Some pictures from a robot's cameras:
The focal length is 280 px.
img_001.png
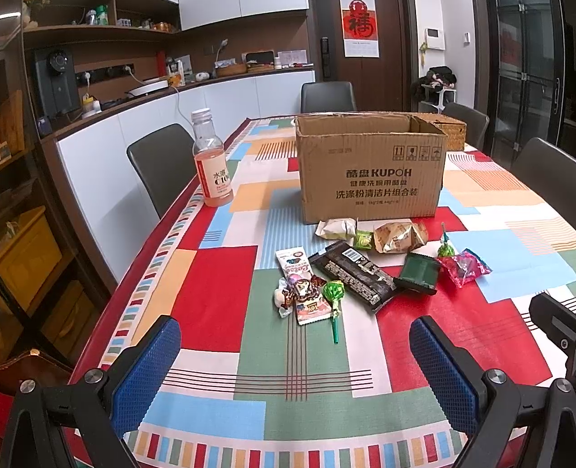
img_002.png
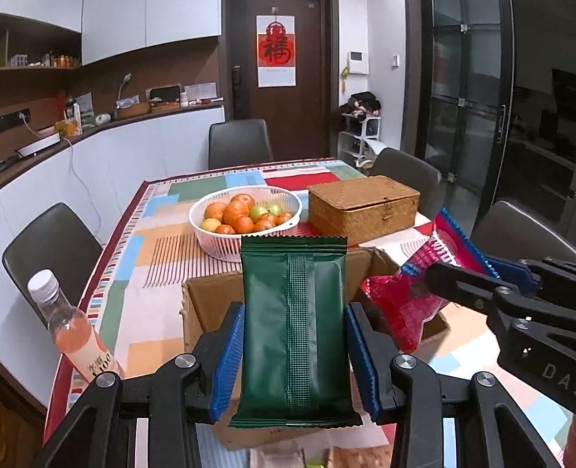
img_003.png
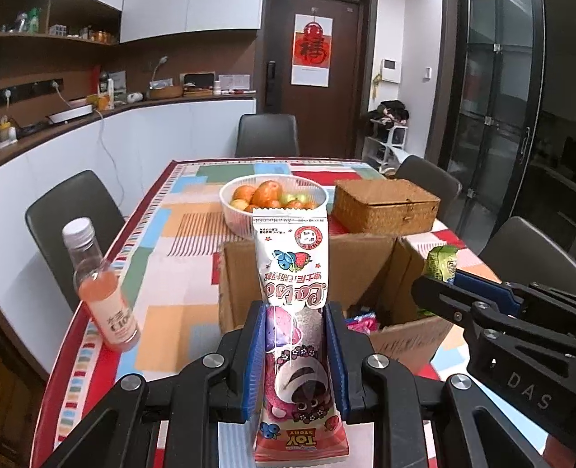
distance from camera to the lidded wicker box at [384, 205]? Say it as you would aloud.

Five hundred ninety-three millimetres

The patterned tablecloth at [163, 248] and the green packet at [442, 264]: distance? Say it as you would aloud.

Five hundred forty-eight millimetres

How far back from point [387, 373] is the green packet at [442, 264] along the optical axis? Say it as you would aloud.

Seventy-one millimetres

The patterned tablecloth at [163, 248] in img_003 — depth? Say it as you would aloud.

Five hundred fifty-six millimetres

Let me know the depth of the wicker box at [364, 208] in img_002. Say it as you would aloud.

Five hundred seventy-six millimetres

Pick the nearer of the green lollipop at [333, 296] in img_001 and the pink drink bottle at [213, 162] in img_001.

The green lollipop

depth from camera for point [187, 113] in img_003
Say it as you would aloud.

One thousand seven hundred forty millimetres

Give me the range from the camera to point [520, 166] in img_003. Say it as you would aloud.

One thousand eighty-seven millimetres

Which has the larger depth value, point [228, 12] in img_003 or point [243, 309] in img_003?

Point [228, 12] in img_003

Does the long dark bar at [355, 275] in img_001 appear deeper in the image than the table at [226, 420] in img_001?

Yes

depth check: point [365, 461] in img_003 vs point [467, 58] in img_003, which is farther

Point [467, 58] in img_003

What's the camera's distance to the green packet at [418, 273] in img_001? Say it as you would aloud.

Three hundred eleven millimetres

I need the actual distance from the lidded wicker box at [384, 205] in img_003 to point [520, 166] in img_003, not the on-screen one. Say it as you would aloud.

One thousand one hundred ninety-six millimetres

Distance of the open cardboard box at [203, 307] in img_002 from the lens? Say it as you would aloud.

Three hundred two millimetres

